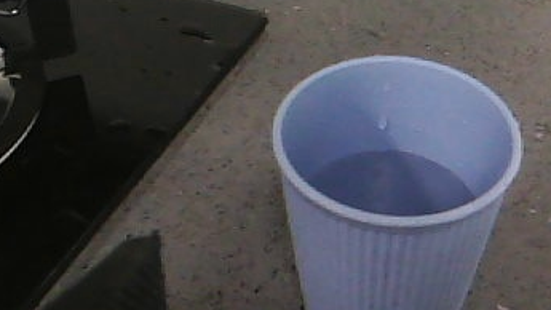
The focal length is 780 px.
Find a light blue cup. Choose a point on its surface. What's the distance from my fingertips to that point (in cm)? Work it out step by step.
Where the fingertips would meet: pixel (384, 290), depth ≈ 11.7 cm
Light blue cup: pixel (390, 242), depth ≈ 23.3 cm
Ahead = object depth - fingertip depth = 23.3 - 11.7 = 11.6 cm
Right of the fingertips ≈ 0.2 cm
Down from the fingertips ≈ 1.7 cm
Distance = √(ahead² + right² + down²) = √(11.6² + 0.2² + 1.7²) = 11.7 cm
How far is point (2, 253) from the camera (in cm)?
33.6
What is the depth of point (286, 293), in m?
0.334
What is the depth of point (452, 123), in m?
0.290
